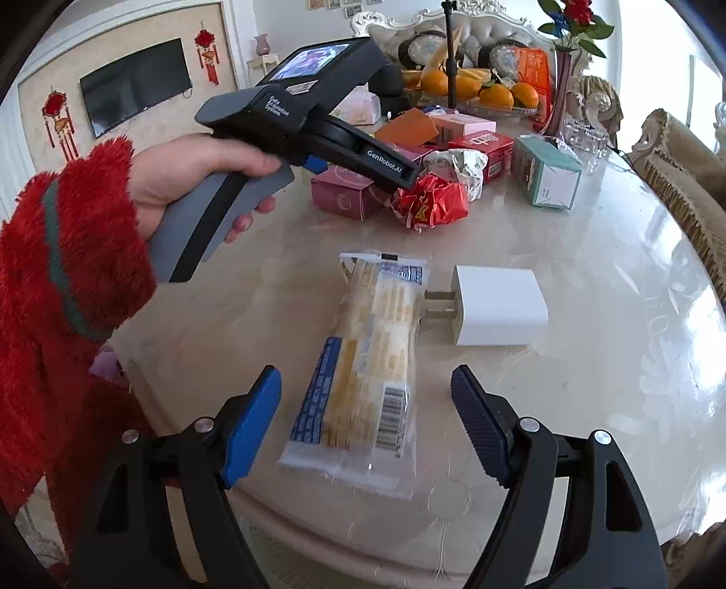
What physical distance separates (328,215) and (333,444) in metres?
0.19

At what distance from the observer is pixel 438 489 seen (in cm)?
9.0

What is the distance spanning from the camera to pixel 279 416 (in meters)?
0.12

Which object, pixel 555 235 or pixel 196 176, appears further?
pixel 555 235

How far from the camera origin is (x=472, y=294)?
121 mm

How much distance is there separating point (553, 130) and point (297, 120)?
501 millimetres

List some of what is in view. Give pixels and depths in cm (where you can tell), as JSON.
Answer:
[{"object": "white charger", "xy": [499, 308], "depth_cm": 11.6}, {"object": "clear snack wrapper", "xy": [368, 363]}]

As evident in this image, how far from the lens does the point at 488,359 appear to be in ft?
0.42

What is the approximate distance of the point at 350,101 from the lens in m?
0.43

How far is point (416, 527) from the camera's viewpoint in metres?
0.08

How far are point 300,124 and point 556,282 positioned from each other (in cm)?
18.5

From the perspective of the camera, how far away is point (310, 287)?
174 mm

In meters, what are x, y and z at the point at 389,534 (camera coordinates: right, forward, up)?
(0.009, 0.079, -0.092)

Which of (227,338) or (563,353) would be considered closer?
(563,353)

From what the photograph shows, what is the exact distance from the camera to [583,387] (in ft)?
0.35

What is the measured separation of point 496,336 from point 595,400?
69 mm

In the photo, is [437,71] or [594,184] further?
[437,71]

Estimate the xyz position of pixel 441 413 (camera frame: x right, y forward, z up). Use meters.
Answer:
(0.033, 0.113, -0.051)
